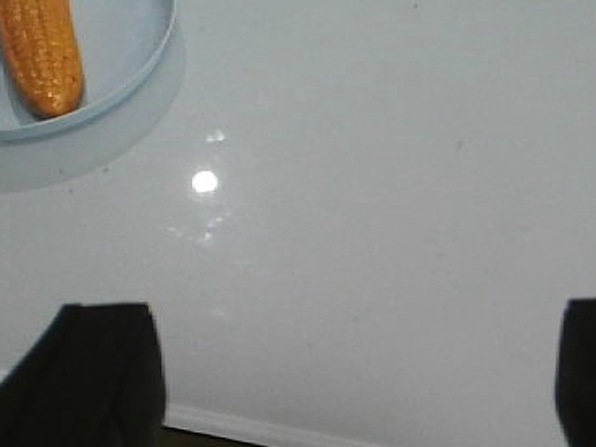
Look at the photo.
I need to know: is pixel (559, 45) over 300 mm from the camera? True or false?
True
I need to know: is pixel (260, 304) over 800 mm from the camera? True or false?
False
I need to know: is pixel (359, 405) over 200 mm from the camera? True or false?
True
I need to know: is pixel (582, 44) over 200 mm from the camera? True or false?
True
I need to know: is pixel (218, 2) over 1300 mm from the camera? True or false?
False
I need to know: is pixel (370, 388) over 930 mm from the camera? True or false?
False
